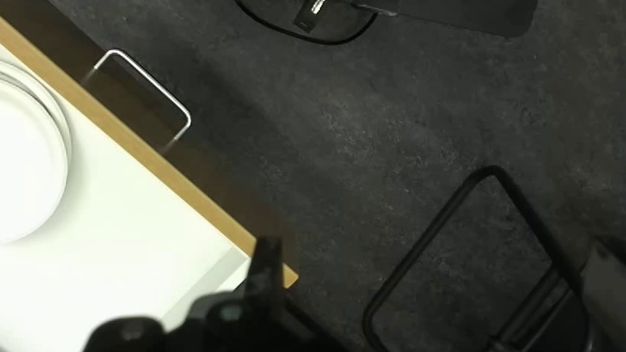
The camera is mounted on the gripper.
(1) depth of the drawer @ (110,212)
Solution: About 0.64 metres.
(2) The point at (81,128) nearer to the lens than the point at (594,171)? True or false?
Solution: True.
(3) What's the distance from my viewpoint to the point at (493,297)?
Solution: About 1.43 metres.
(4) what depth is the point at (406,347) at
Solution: About 1.45 metres.
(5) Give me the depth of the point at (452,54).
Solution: About 1.26 metres.
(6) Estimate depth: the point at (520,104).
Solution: About 1.30 metres.
